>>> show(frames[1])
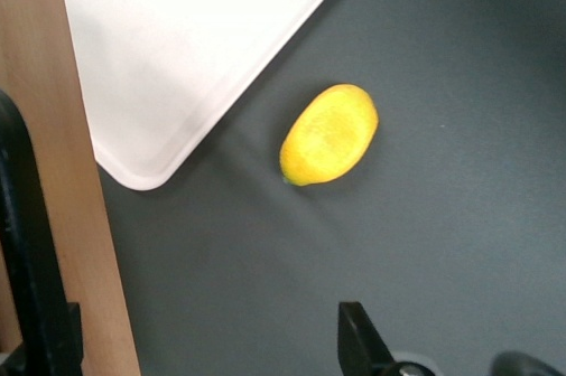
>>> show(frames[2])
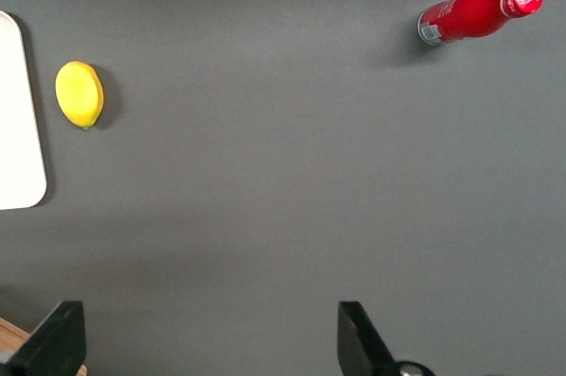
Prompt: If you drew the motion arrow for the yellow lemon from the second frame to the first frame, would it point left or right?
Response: right

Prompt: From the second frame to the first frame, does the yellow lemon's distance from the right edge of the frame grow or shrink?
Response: shrink

